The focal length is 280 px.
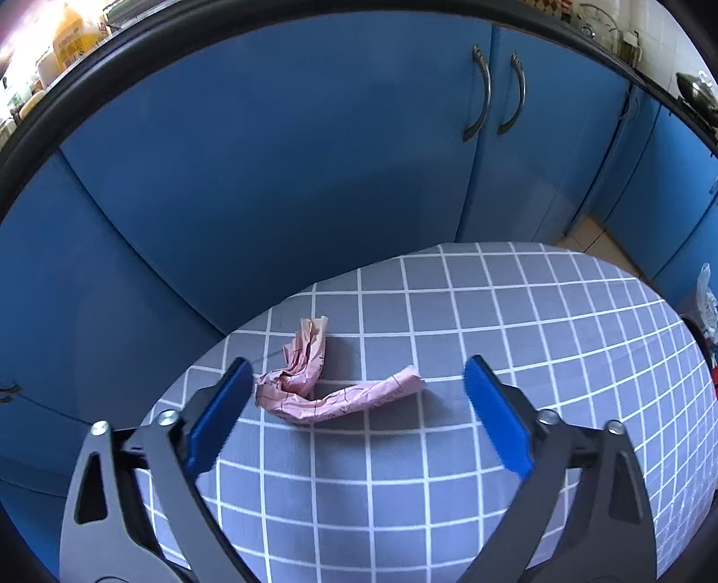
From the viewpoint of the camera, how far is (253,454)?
0.375ft

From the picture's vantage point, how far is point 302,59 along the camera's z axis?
0.424 ft

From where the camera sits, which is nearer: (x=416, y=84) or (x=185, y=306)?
(x=416, y=84)

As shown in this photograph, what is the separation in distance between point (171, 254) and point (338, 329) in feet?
0.513

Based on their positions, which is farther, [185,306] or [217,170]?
[185,306]

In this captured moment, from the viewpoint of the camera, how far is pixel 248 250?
0.231m

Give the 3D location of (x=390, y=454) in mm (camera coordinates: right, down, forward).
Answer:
(15, 77, 113)

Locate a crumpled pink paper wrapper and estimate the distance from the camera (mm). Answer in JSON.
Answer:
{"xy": [313, 409], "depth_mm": 104}

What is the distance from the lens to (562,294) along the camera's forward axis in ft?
0.481

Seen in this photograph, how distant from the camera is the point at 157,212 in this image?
15.6 centimetres

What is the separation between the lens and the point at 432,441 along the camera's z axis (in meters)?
0.114

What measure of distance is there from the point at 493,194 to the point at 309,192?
0.983ft

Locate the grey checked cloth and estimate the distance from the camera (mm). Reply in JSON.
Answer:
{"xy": [494, 314], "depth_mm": 145}

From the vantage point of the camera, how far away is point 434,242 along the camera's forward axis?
0.394 meters

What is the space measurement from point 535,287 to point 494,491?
0.123m

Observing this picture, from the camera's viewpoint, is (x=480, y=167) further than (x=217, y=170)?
Yes

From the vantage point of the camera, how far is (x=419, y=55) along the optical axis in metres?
0.157

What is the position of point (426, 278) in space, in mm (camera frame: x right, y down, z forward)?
(40, -6, 160)

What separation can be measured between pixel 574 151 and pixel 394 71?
521mm
